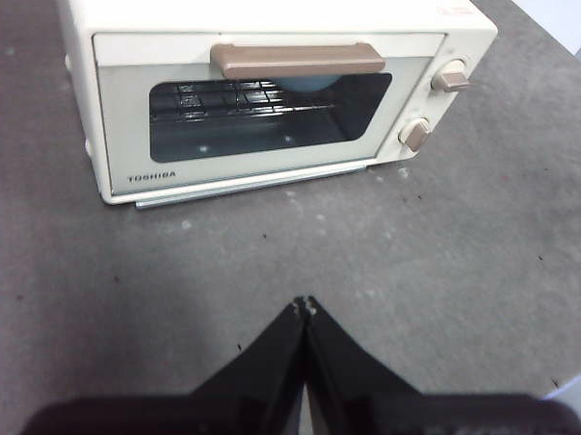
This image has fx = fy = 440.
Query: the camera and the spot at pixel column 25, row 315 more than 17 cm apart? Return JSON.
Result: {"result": true}
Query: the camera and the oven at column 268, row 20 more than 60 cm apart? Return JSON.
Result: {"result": false}
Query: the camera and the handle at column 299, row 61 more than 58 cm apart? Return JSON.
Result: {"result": false}
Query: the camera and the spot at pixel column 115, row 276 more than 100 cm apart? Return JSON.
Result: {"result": false}
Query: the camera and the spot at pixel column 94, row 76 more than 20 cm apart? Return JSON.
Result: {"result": true}
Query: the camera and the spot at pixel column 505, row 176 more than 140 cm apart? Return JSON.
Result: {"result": false}
